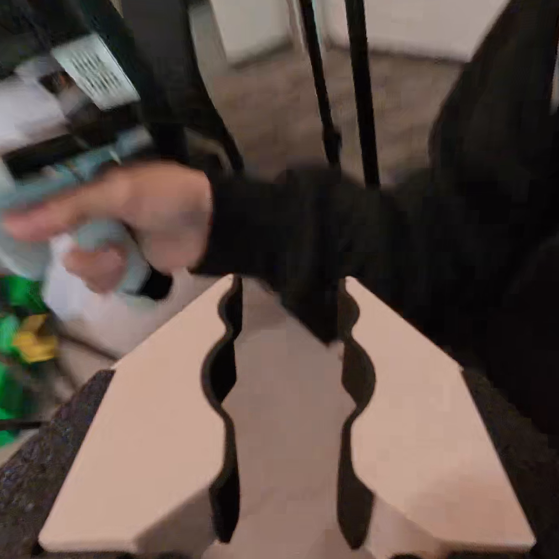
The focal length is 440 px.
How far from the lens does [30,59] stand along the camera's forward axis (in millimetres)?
2649

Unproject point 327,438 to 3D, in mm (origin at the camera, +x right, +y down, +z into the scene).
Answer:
(33, 110, 288)

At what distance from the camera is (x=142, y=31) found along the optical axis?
1.336m

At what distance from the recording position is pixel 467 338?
12.93 inches

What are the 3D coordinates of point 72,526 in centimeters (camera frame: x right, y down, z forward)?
(-3.0, 3.6, 6.2)

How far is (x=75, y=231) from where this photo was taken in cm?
26.0

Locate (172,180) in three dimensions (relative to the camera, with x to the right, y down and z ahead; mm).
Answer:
(-61, -54, 267)

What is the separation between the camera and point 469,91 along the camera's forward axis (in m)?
0.335

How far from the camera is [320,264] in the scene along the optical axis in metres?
0.319

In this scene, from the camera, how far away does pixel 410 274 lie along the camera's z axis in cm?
32.4

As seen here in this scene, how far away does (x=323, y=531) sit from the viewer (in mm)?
241

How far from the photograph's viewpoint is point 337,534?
9.40 inches
